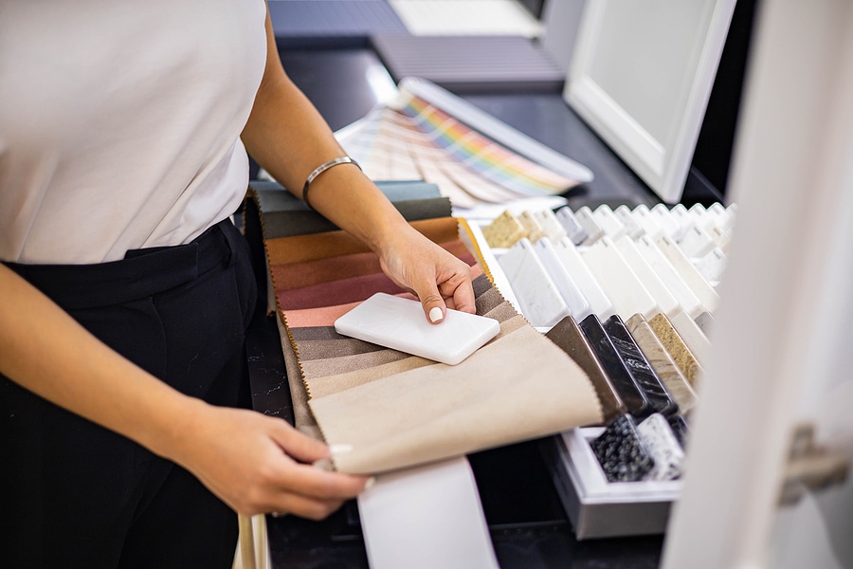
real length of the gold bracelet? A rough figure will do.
64 millimeters
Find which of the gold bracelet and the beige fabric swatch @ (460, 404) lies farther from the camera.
The gold bracelet
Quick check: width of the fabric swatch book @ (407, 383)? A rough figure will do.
234 millimeters
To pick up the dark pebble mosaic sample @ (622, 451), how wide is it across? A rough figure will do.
52 millimeters
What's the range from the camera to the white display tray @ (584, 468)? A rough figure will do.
999 millimeters
